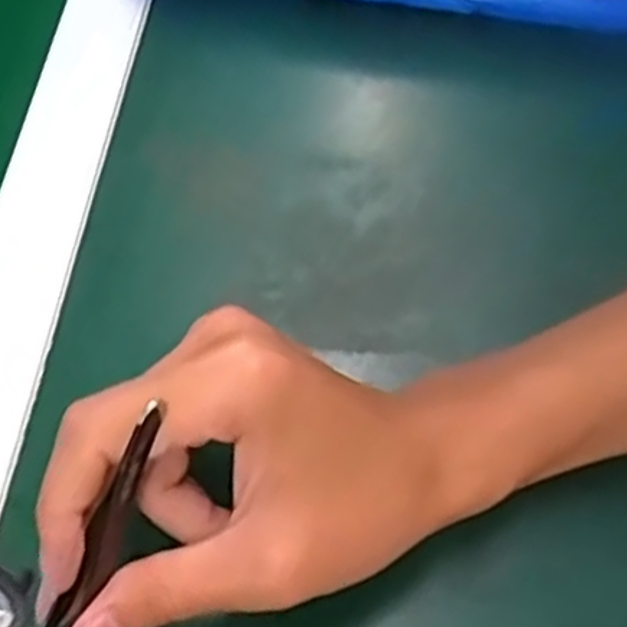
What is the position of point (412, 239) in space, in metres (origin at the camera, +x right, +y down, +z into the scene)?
(0.040, -0.030, 0.403)

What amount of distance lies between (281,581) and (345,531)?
0.02 m

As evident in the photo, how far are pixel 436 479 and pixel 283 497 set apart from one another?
5.0cm

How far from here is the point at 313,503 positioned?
272 mm

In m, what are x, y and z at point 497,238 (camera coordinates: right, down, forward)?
(0.077, -0.031, 0.417)

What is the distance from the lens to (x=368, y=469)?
28.0cm

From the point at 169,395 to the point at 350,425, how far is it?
5.7 centimetres

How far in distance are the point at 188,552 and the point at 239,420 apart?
0.04 meters

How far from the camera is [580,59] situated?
50.8 centimetres

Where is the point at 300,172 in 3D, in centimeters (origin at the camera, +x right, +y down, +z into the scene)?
(-0.7, -6.2, 42.9)

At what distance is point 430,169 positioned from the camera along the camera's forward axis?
0.42 metres

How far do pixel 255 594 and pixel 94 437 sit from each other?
65mm

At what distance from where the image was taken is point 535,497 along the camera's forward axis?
1.093 ft

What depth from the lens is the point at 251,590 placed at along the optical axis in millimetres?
267

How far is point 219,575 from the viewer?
267 millimetres

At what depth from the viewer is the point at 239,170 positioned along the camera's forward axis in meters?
0.43

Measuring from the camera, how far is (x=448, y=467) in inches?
11.52
